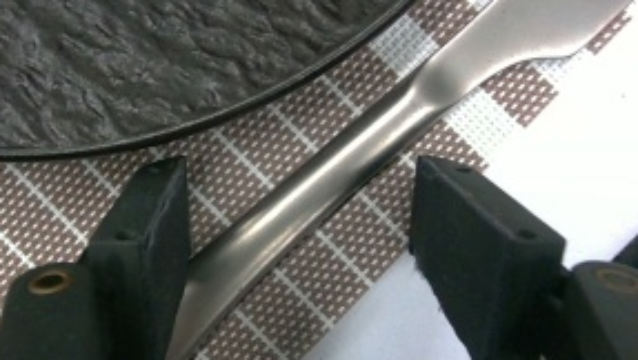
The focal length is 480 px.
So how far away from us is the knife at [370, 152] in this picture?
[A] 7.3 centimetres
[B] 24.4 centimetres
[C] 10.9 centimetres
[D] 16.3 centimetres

C

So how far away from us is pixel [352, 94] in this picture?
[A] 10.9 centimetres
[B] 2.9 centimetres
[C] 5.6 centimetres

A

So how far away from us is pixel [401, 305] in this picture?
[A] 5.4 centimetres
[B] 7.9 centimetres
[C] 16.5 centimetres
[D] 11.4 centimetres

D

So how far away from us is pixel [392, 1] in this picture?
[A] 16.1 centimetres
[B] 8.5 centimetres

B

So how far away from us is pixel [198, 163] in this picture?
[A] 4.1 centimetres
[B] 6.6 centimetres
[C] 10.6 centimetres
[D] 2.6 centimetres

C

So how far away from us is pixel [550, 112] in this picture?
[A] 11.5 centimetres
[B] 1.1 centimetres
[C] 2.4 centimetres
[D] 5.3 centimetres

A

